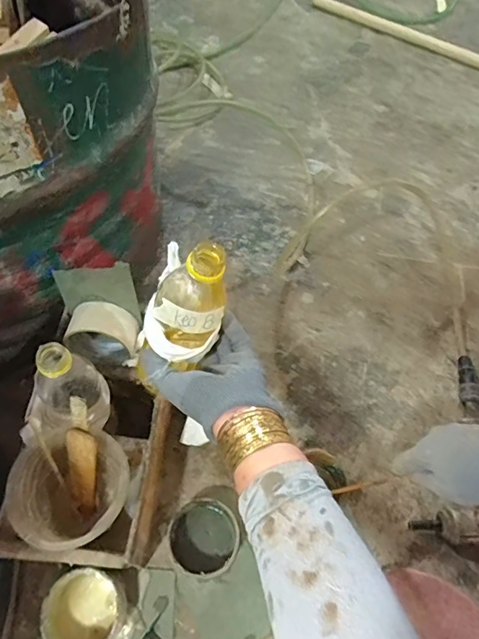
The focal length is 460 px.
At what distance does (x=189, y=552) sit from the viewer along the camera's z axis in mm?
551

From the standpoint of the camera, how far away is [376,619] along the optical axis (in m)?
0.26

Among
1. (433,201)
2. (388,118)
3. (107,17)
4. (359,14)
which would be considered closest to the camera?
(107,17)

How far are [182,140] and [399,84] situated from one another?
0.52 metres

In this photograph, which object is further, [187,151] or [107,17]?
[187,151]

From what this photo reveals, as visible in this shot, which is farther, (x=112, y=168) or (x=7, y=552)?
(x=112, y=168)

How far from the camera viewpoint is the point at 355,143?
0.93 m

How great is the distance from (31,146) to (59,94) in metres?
0.06

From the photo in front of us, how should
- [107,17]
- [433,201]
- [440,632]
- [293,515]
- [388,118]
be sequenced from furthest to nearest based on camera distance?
[388,118] → [433,201] → [440,632] → [107,17] → [293,515]

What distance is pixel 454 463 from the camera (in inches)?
16.88

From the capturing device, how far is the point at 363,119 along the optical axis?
0.98 m

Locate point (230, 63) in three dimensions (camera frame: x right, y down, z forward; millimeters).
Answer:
(-21, -596, 1062)

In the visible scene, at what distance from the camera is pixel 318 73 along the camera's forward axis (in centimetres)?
105.8

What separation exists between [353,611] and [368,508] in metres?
0.36

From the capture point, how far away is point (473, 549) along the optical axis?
1.858 feet

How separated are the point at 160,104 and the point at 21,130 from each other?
536mm

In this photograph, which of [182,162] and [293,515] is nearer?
[293,515]

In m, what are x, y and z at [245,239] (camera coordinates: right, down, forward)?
(0.011, -0.142, 0.802)

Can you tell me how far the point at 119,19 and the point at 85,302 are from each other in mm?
301

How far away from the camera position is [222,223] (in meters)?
0.82

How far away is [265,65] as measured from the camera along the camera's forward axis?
1070 millimetres

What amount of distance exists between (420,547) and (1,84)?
67.0 centimetres

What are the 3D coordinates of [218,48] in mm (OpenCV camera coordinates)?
(-49, -650, 1093)
